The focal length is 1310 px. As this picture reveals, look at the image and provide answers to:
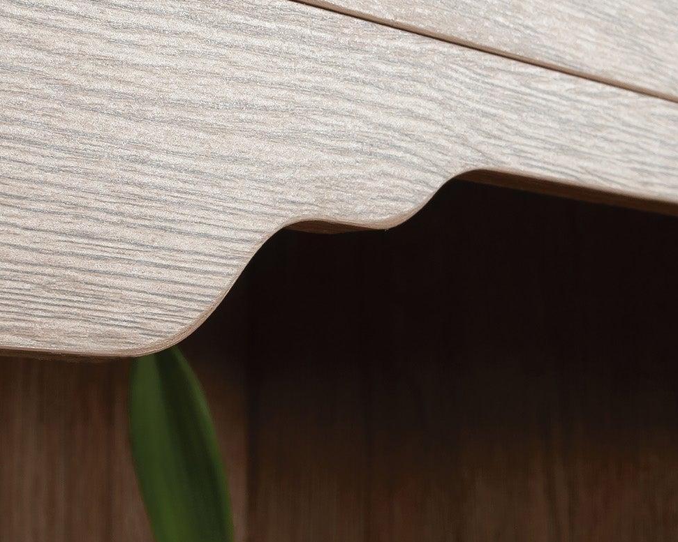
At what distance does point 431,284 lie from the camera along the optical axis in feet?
3.75

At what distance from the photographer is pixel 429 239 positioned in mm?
1150

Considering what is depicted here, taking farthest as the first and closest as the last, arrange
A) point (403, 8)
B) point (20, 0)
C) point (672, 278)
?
point (672, 278)
point (403, 8)
point (20, 0)

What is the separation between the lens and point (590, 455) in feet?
3.47

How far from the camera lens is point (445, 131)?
43cm

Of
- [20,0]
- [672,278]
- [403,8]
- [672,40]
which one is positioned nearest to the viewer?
[20,0]

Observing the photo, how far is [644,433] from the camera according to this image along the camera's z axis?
103 centimetres

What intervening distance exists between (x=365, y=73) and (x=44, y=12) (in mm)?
109

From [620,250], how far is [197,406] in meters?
0.45

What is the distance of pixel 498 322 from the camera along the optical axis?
111 centimetres

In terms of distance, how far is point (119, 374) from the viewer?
1.07 metres

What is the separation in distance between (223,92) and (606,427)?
744 millimetres

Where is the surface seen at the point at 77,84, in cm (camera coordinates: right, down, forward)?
(-7, -5, 34)

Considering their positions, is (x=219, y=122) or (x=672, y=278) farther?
(x=672, y=278)

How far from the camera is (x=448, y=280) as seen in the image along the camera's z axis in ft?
3.72

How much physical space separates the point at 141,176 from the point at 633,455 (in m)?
0.76

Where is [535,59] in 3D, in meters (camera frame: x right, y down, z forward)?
(0.07, -0.07, 0.46)

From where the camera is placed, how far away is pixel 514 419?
1096 mm

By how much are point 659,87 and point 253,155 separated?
0.65ft

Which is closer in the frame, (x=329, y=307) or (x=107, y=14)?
(x=107, y=14)

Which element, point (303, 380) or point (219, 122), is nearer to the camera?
point (219, 122)

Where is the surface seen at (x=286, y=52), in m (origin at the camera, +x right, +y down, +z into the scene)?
(-0.02, -0.06, 0.39)
